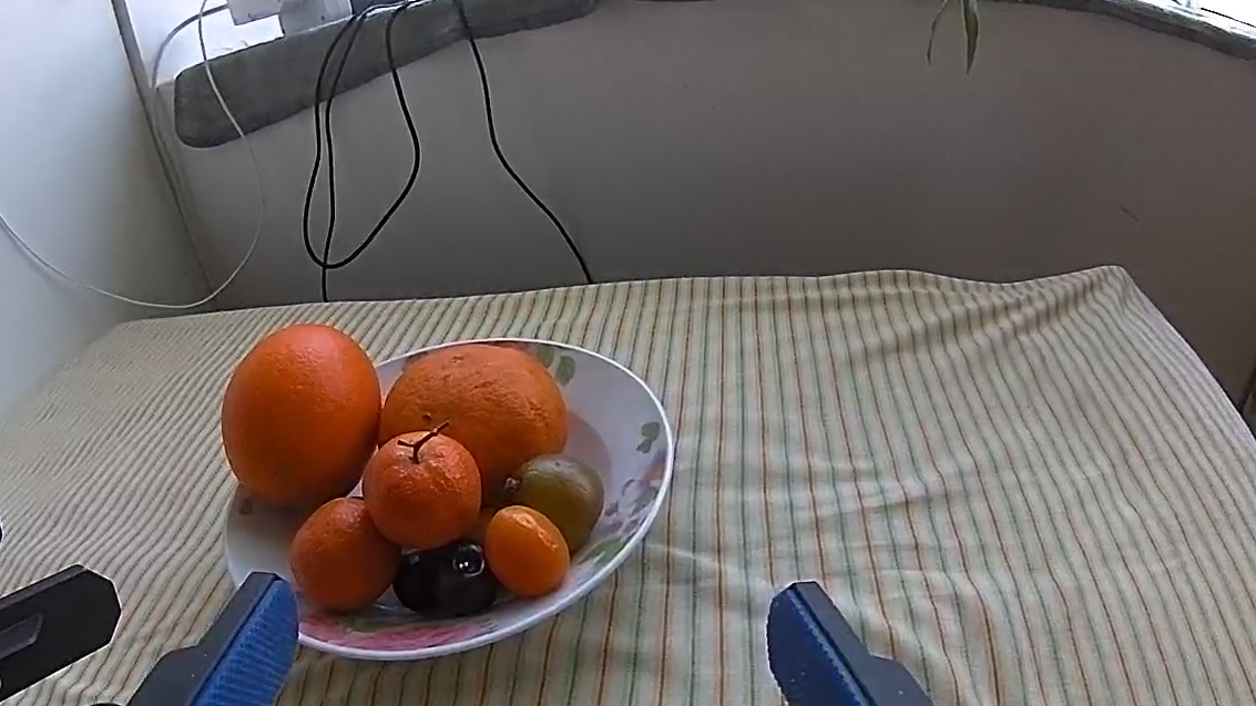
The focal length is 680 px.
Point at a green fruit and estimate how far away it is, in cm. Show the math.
Location: (560, 499)
Edge pixels: (525, 464), (597, 523)
Size in pixels = sqrt((597 - 525)^2 + (523 - 464)^2) = 93 px
Real size ≈ 3.1 cm
Distance = focal length * real size / size in pixels = 680 * 3.1 / 93 = 22.7 cm
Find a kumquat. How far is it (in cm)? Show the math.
Location: (527, 552)
Edge pixels: (494, 577), (554, 526)
Size in pixels = sqrt((554 - 494)^2 + (577 - 526)^2) = 79 px
Real size ≈ 2.5 cm
Distance = focal length * real size / size in pixels = 680 * 2.5 / 79 = 21.5 cm
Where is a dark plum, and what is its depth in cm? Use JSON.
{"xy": [449, 580], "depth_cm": 20.9}
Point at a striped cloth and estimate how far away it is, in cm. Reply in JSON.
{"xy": [912, 502], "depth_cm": 23.4}
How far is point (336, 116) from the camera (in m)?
0.527
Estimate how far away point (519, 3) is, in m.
0.452
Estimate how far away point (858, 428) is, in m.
0.276
